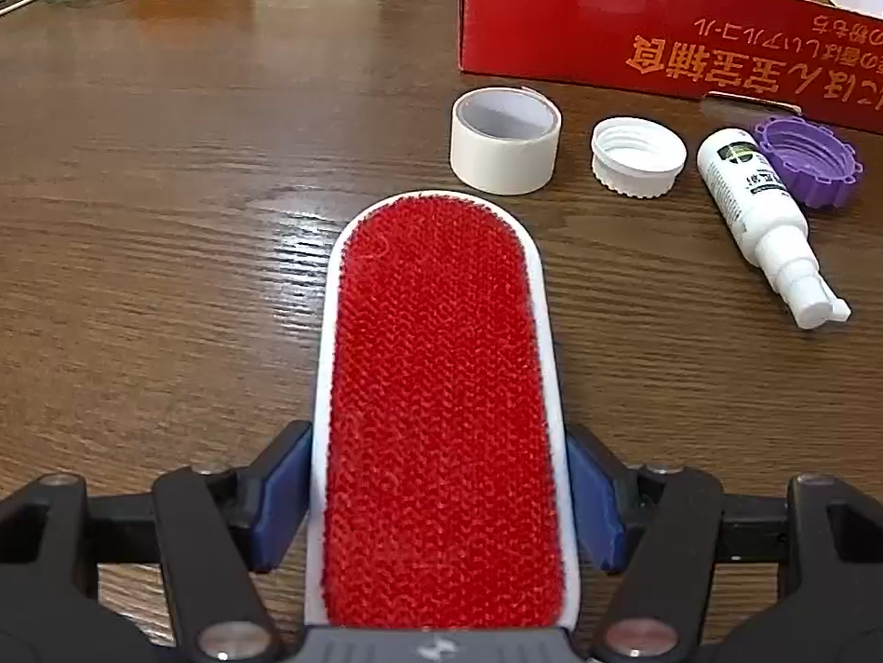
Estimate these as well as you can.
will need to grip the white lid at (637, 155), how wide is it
3.8 centimetres
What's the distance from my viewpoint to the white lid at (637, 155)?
27.9 centimetres
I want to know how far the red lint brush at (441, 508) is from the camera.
12.6 centimetres
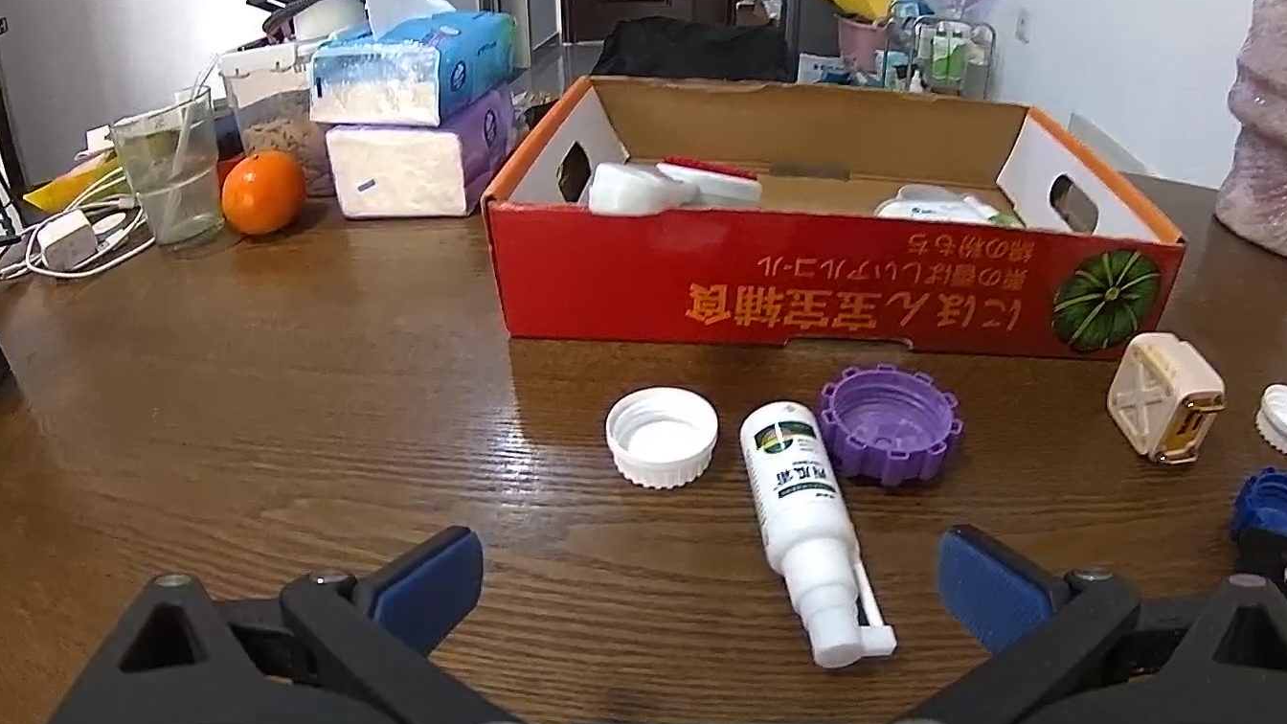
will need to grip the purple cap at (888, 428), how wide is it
5.3 centimetres
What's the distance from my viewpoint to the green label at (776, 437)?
24.0 centimetres
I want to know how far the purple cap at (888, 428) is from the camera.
26.9 centimetres
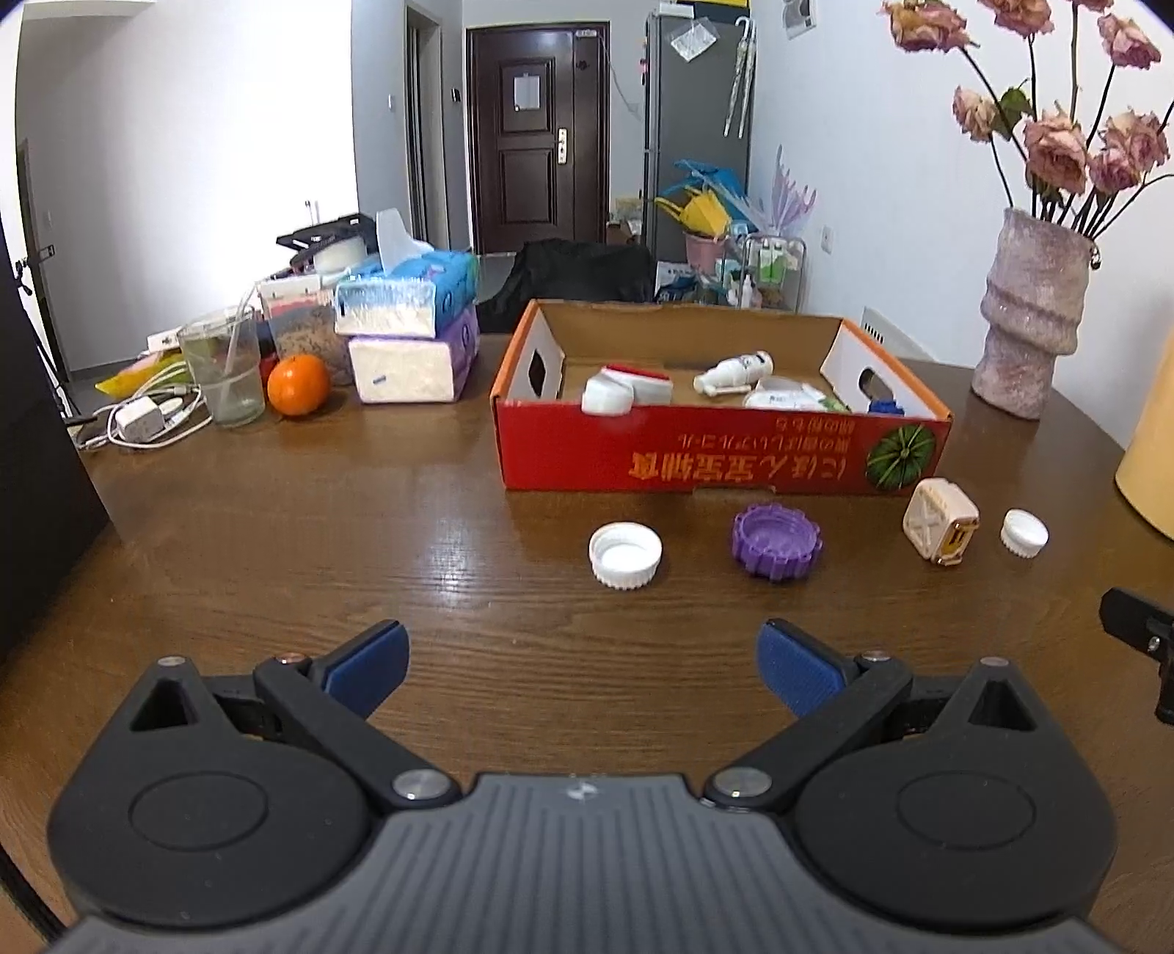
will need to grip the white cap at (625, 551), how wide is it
4.0 centimetres
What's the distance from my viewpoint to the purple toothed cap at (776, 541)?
31.8 centimetres
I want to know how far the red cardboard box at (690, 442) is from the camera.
34.7 centimetres
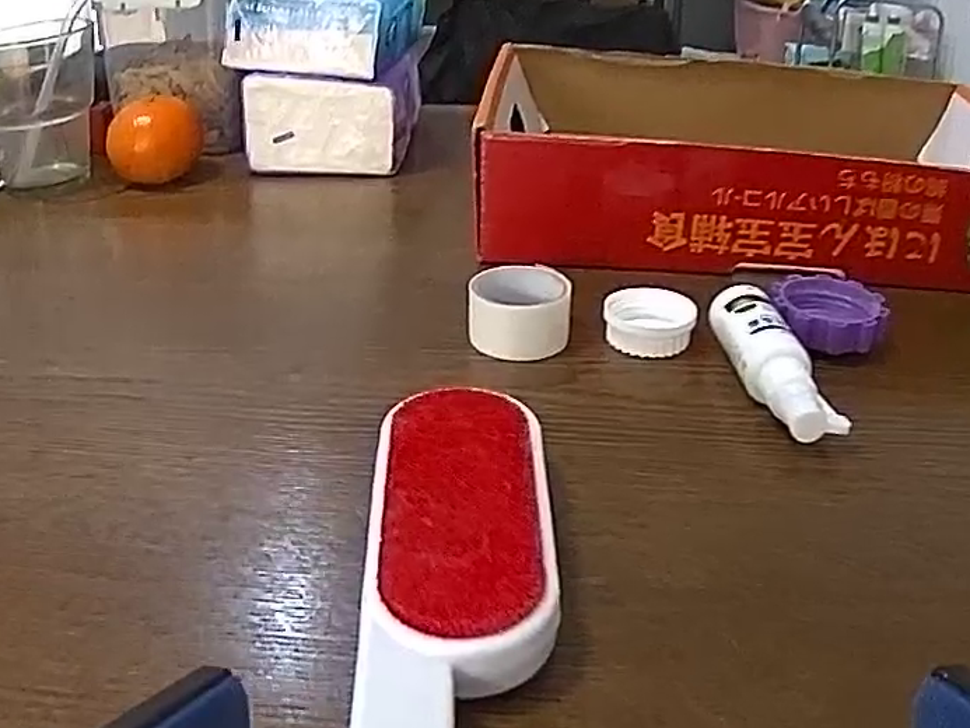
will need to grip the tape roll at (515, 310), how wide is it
4.2 centimetres
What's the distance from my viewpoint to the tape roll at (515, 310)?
43.2 centimetres
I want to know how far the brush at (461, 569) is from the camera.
28.4 centimetres
